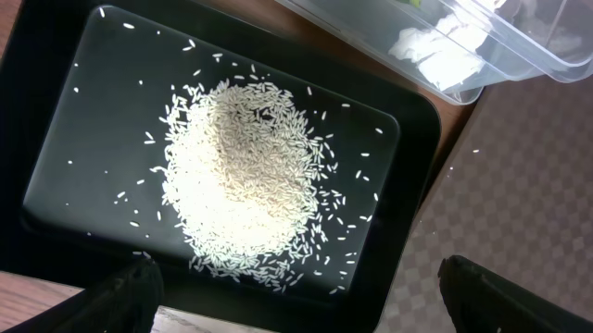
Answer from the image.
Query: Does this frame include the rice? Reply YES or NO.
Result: YES
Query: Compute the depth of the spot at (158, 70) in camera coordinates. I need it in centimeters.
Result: 21.6 centimetres
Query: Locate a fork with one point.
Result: I can't see the fork here.
